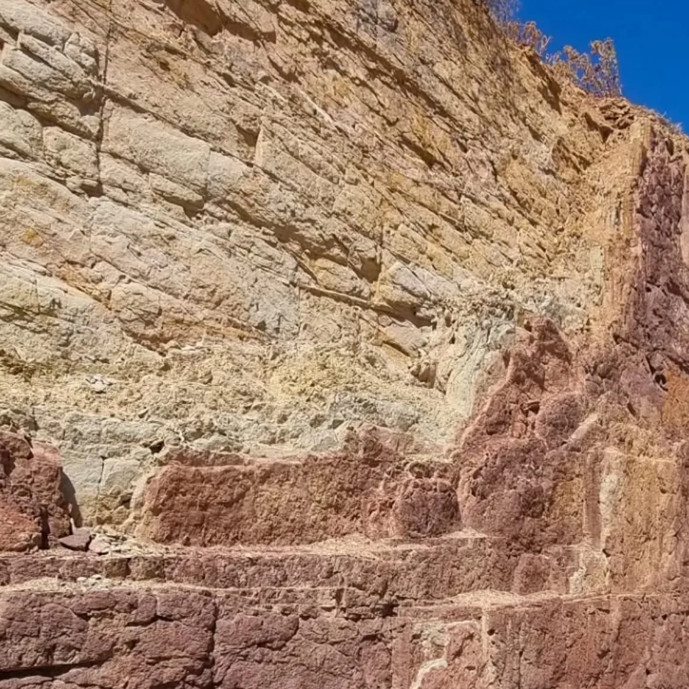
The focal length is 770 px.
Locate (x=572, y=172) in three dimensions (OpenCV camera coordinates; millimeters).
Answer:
(1910, -1391, 6669)

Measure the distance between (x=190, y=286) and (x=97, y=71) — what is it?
1.00 metres

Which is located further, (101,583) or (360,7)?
(360,7)

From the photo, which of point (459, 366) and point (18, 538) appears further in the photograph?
point (459, 366)

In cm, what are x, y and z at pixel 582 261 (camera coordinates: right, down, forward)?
(187, -62, 612)

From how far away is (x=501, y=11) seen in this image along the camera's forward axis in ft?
23.2

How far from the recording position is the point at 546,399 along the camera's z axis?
497 centimetres

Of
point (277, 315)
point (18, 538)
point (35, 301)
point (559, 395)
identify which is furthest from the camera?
point (559, 395)

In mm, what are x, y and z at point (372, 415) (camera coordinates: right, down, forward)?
(155, 391, 4106)

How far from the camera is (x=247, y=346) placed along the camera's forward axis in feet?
13.0

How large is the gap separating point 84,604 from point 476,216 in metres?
4.07

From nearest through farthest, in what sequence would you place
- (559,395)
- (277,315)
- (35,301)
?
(35,301)
(277,315)
(559,395)

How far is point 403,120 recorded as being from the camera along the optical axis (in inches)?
212

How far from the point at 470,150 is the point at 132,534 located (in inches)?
156

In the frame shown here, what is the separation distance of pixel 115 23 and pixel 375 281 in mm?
1915

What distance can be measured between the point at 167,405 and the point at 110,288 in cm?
59

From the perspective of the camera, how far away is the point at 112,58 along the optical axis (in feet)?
12.7

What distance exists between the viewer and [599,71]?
735 centimetres

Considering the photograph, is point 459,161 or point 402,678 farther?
point 459,161

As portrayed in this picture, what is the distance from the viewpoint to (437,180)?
18.0 feet

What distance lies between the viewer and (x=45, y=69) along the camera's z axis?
358 cm

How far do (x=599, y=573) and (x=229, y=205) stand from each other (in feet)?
10.2

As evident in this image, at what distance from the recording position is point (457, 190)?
5.60 metres
